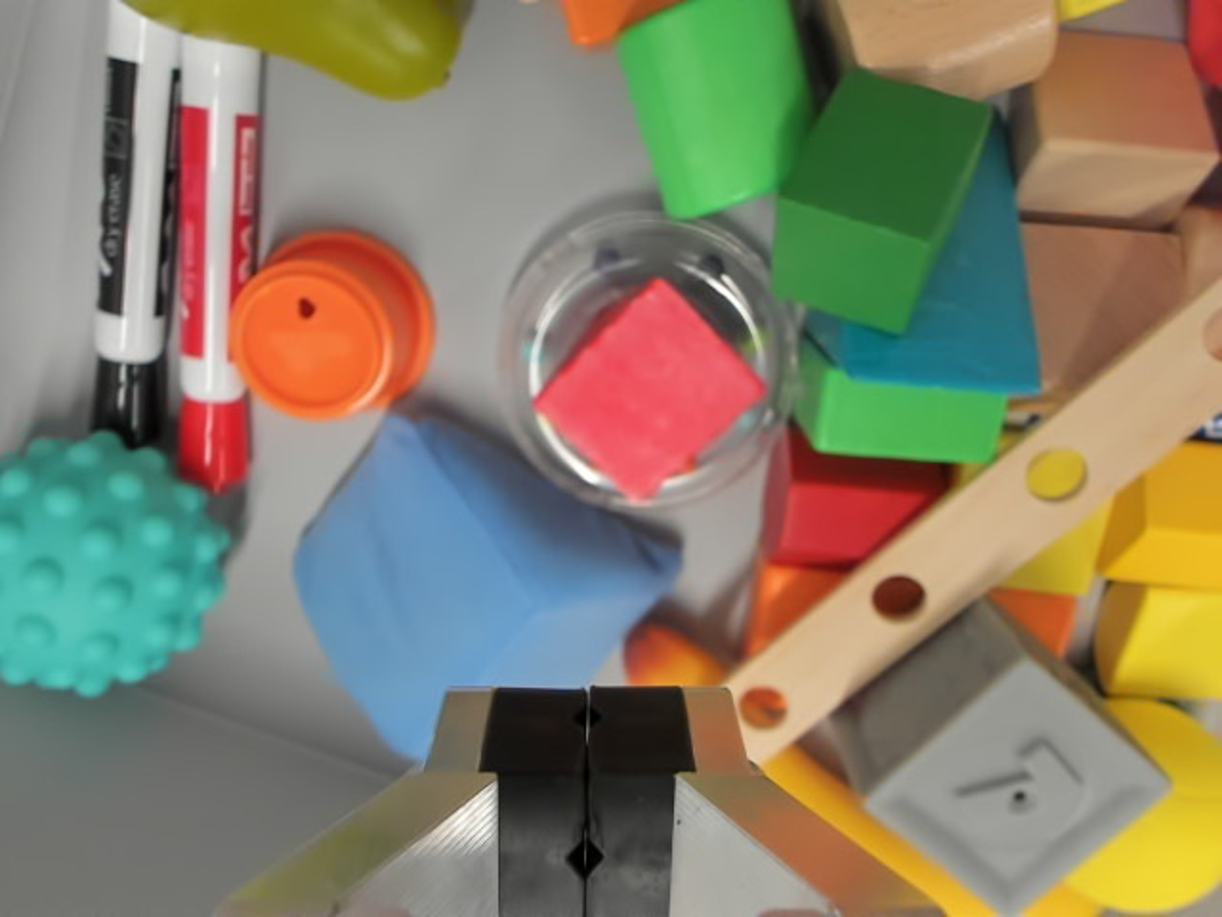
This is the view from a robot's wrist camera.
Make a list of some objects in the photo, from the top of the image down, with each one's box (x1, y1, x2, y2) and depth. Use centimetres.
natural wooden block: [817, 0, 1058, 99]; 21.7 cm
natural wooden block: [1012, 32, 1218, 229]; 23.6 cm
red marker: [179, 36, 262, 493]; 24.5 cm
green block: [773, 71, 991, 334]; 20.2 cm
blue fabric block: [806, 120, 1041, 395]; 22.7 cm
wooden strip with holes: [726, 210, 1222, 760]; 23.2 cm
clear plastic cup: [500, 212, 798, 508]; 26.5 cm
natural wooden block: [1016, 224, 1184, 413]; 24.7 cm
orange plastic lid: [231, 233, 433, 420]; 24.4 cm
red cube: [535, 279, 768, 501]; 24.6 cm
green block: [796, 342, 1006, 462]; 24.0 cm
blue block: [294, 416, 680, 758]; 25.4 cm
red cube: [766, 428, 949, 569]; 25.7 cm
teal spiky ball: [0, 434, 229, 697]; 23.8 cm
natural wooden block: [1100, 443, 1222, 592]; 25.8 cm
natural wooden block: [1094, 583, 1222, 699]; 28.4 cm
gray cube: [834, 602, 1169, 915]; 23.5 cm
natural wooden block: [1065, 699, 1222, 915]; 27.5 cm

